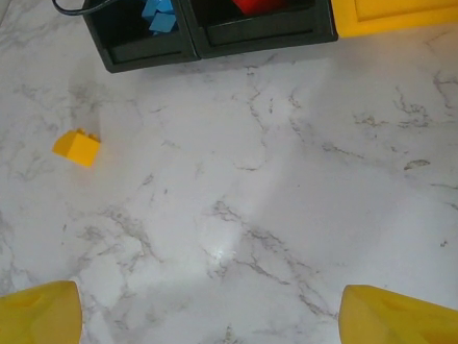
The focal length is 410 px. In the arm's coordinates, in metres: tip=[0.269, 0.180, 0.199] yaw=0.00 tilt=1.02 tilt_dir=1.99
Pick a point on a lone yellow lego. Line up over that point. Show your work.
Lone yellow lego: at (76, 147)
Where the gripper would land: (392, 333)
Error right in the picture ≈ -0.266 m
Error up in the picture ≈ 0.175 m
Picture right, in the arm's axes = (cos(yaw), sin(yaw)) = (cos(0.00), sin(0.00)) = (1.000, 0.000)
Picture up, in the arm's axes = (-sin(yaw), cos(yaw)) = (0.000, 1.000)
Move = error right × picture right + error up × picture up = -0.266 × (1.000, 0.000) + 0.175 × (0.000, 1.000) = (-0.266, 0.175) m
Goal = tip + move = (0.269, 0.180) + (-0.266, 0.175) = (0.003, 0.355) m
Length of the move = √((-0.266)² + 0.175²) = 0.318 m
Lined up to begin with (within 0.02 m)? 0.318 ≥ 0.02, so no
